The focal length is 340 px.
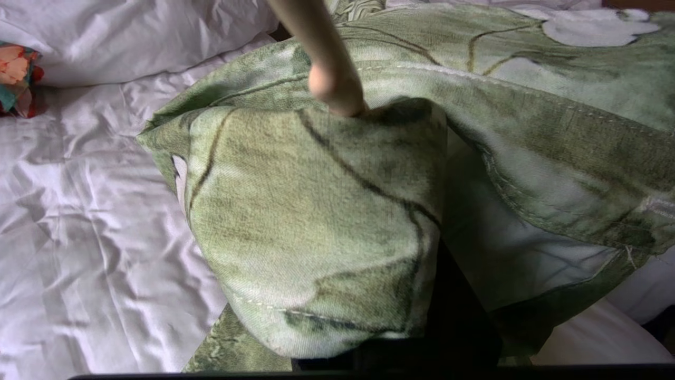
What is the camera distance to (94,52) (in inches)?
26.59

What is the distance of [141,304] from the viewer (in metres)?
0.397

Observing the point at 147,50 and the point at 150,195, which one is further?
the point at 147,50

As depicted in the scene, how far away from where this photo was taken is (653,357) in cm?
43.7

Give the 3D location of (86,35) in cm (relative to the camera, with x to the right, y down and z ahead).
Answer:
(-49.3, -31.7, 66.0)

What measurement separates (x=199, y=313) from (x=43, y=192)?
32.1 centimetres

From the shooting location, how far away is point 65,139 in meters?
0.586

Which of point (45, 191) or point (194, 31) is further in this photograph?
point (194, 31)

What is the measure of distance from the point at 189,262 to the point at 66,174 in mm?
267

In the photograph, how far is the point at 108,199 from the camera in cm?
50.3

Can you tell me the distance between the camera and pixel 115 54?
0.698 meters

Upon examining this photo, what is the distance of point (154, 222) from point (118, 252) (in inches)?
2.40

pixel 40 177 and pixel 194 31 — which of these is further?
pixel 194 31

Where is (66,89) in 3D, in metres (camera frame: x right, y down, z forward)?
(-0.551, -0.217, 0.684)

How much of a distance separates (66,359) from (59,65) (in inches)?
22.94

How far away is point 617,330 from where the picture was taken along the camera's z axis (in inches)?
17.98

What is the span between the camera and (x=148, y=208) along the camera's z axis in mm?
501

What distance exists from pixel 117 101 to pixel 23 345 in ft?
1.646

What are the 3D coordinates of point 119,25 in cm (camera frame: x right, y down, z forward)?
(-44.5, -35.1, 68.7)

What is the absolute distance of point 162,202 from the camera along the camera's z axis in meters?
0.513

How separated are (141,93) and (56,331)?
1.726 ft

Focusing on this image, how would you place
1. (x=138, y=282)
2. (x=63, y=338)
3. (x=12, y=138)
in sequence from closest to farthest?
(x=63, y=338) < (x=138, y=282) < (x=12, y=138)

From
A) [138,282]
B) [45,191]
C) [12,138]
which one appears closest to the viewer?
[138,282]
